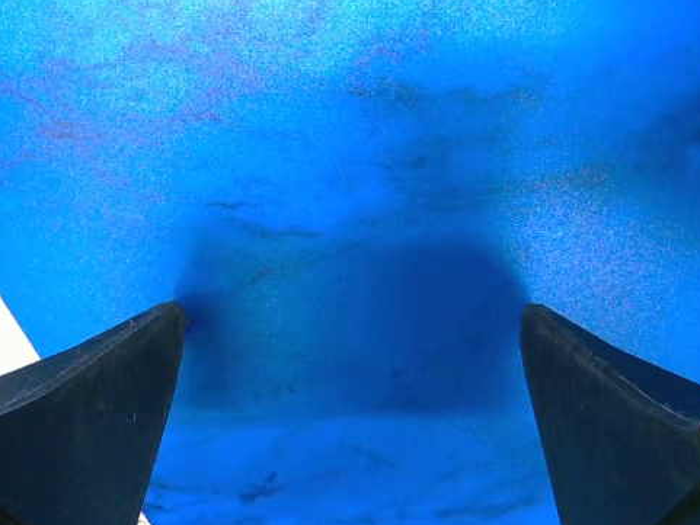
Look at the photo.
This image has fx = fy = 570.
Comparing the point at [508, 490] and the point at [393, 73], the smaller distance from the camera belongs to the point at [393, 73].
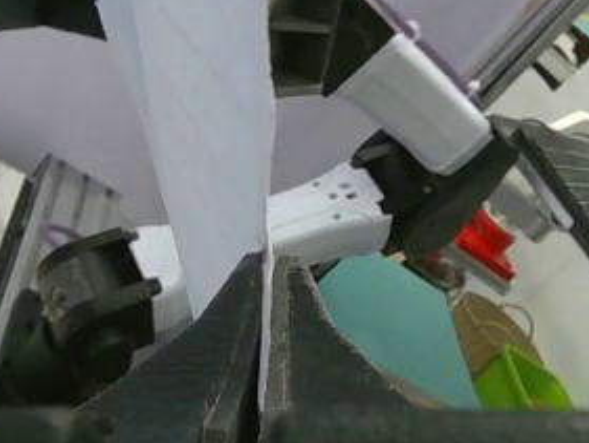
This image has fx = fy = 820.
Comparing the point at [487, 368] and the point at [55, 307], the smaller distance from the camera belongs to the point at [55, 307].
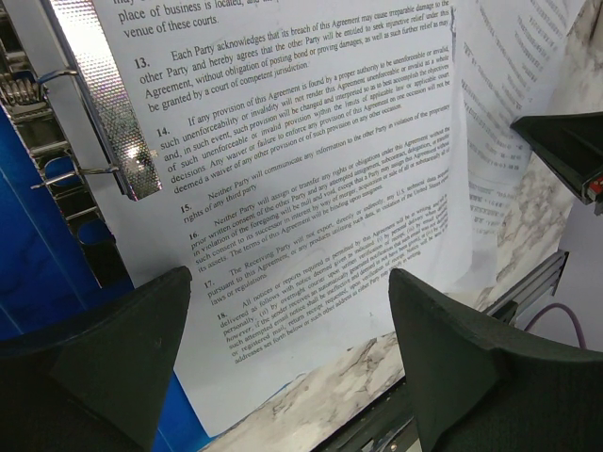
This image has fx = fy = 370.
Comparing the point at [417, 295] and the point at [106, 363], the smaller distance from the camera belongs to the point at [106, 363].
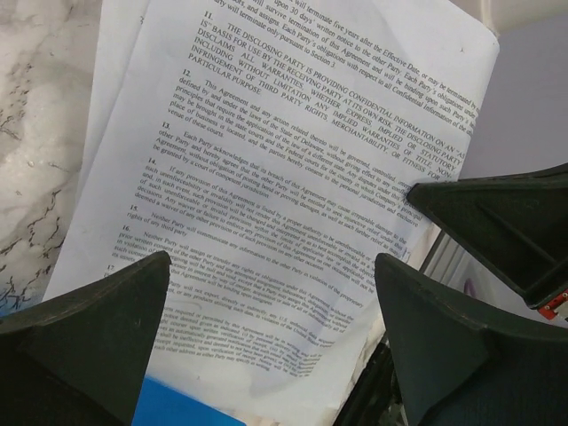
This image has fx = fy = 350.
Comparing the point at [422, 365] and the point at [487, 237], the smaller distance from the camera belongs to the point at [422, 365].
